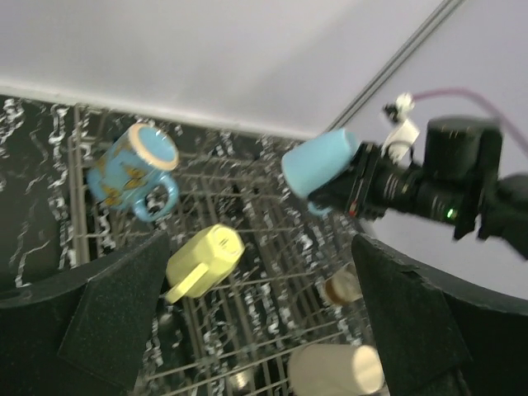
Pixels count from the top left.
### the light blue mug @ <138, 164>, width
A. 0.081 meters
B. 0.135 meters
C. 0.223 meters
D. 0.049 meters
B

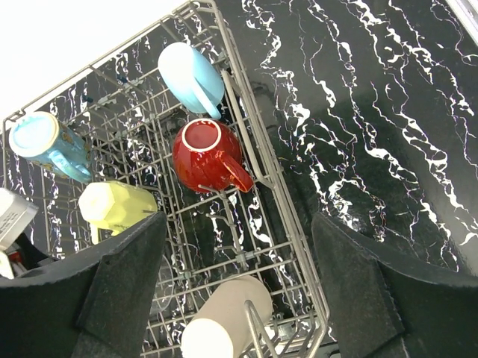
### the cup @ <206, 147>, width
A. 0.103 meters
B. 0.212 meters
A

